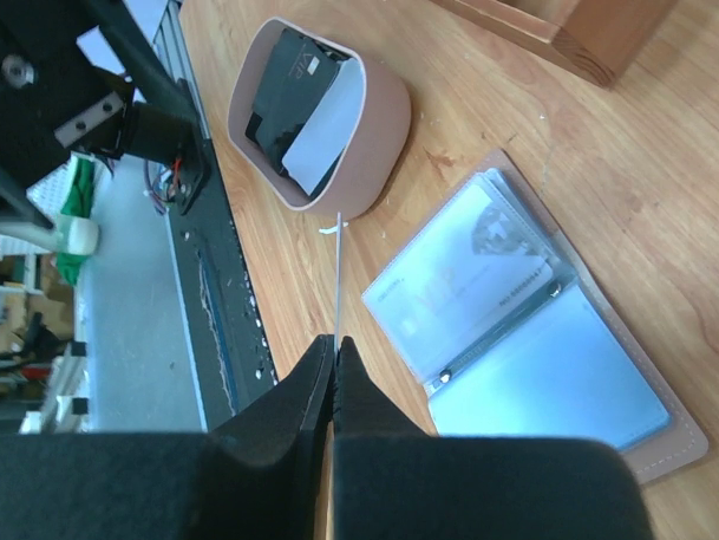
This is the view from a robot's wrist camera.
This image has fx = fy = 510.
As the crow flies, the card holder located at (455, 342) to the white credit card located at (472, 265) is 3.9 centimetres.
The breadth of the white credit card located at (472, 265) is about 5.7 centimetres.
